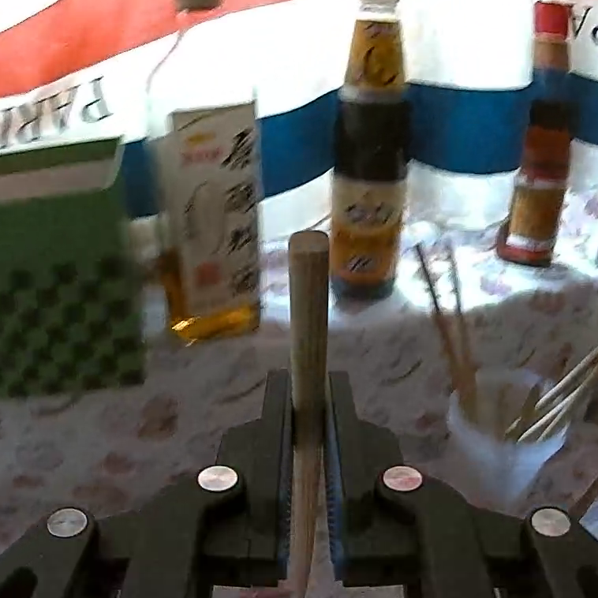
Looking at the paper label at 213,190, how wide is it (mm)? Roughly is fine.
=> 58
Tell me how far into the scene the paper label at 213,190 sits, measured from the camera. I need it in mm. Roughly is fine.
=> 293
